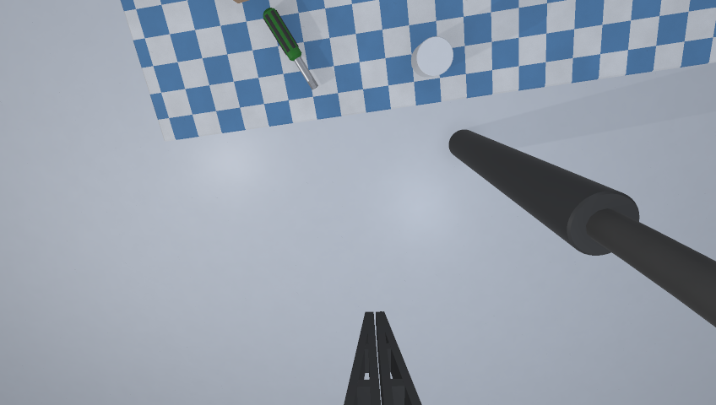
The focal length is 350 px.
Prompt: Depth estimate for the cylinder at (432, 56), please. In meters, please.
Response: 0.358 meters or so.

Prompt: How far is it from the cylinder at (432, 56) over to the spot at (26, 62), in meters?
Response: The distance is about 1.313 meters.

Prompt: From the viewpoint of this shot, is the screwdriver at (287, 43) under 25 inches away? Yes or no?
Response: Yes

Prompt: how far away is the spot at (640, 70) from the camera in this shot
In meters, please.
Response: Approximately 0.403 meters.

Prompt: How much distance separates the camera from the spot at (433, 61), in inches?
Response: Roughly 14.2 inches from the viewpoint.

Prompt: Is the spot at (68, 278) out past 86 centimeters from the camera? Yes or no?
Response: Yes

